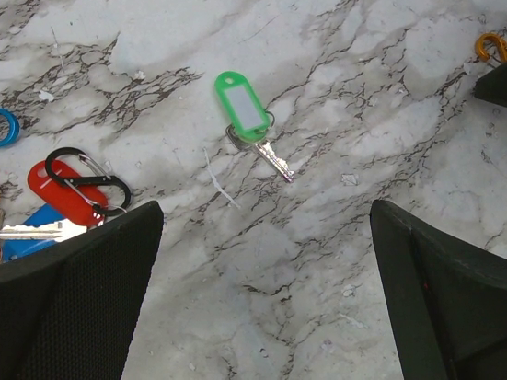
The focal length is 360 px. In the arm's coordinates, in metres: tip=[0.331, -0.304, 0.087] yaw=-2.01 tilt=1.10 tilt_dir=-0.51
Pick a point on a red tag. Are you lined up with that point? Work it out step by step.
Red tag: pixel (64, 200)
Spot straight below the gripper: (255, 220)
Gap right in the image ≈ -0.105 m
Gap up in the image ≈ 0.009 m
Image right, in the arm's axes = (cos(yaw), sin(yaw)) = (cos(-2.01), sin(-2.01)) = (-0.425, -0.905)
Image up, in the arm's axes = (-sin(yaw), cos(yaw)) = (0.905, -0.425)
Move = gap right · image right + gap up · image up = -0.105 · (-0.425, -0.905) + 0.009 · (0.905, -0.425) = (0.053, 0.091) m
New position = tip + move = (0.331, -0.304) + (0.053, 0.091) = (0.384, -0.213) m
Distance to move = √(0.053² + 0.091²) = 0.105 m
Lined up (within 0.02 m)? 0.105 ≥ 0.02, so no
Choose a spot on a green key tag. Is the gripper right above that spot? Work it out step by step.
Green key tag: pixel (250, 121)
Spot straight below the gripper: (255, 220)
Gap right in the image ≈ -0.003 m
Gap up in the image ≈ 0.059 m
Image right, in the arm's axes = (cos(yaw), sin(yaw)) = (cos(-2.01), sin(-2.01)) = (-0.425, -0.905)
Image up, in the arm's axes = (-sin(yaw), cos(yaw)) = (0.905, -0.425)
Move = gap right · image right + gap up · image up = -0.003 · (-0.425, -0.905) + 0.059 · (0.905, -0.425) = (0.055, -0.022) m
New position = tip + move = (0.331, -0.304) + (0.055, -0.022) = (0.386, -0.326) m
Distance to move = √(0.055² + (-0.022)²) = 0.059 m
Lined up (within 0.02 m)? 0.059 ≥ 0.02, so no
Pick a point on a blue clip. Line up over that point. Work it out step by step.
Blue clip: pixel (11, 136)
Spot straight below the gripper: (255, 220)
Gap right in the image ≈ -0.137 m
Gap up in the image ≈ 0.045 m
Image right, in the arm's axes = (cos(yaw), sin(yaw)) = (cos(-2.01), sin(-2.01)) = (-0.425, -0.905)
Image up, in the arm's axes = (-sin(yaw), cos(yaw)) = (0.905, -0.425)
Move = gap right · image right + gap up · image up = -0.137 · (-0.425, -0.905) + 0.045 · (0.905, -0.425) = (0.099, 0.105) m
New position = tip + move = (0.331, -0.304) + (0.099, 0.105) = (0.430, -0.199) m
Distance to move = √(0.099² + 0.105²) = 0.144 m
Already lined up (within 0.02 m)? 0.144 ≥ 0.02, so no
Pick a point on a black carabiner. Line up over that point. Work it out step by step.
Black carabiner: pixel (103, 179)
Spot straight below the gripper: (255, 220)
Gap right in the image ≈ -0.088 m
Gap up in the image ≈ 0.022 m
Image right, in the arm's axes = (cos(yaw), sin(yaw)) = (cos(-2.01), sin(-2.01)) = (-0.425, -0.905)
Image up, in the arm's axes = (-sin(yaw), cos(yaw)) = (0.905, -0.425)
Move = gap right · image right + gap up · image up = -0.088 · (-0.425, -0.905) + 0.022 · (0.905, -0.425) = (0.057, 0.070) m
New position = tip + move = (0.331, -0.304) + (0.057, 0.070) = (0.388, -0.234) m
Distance to move = √(0.057² + 0.070²) = 0.090 m
Already lined up (within 0.02 m)? 0.090 ≥ 0.02, so no
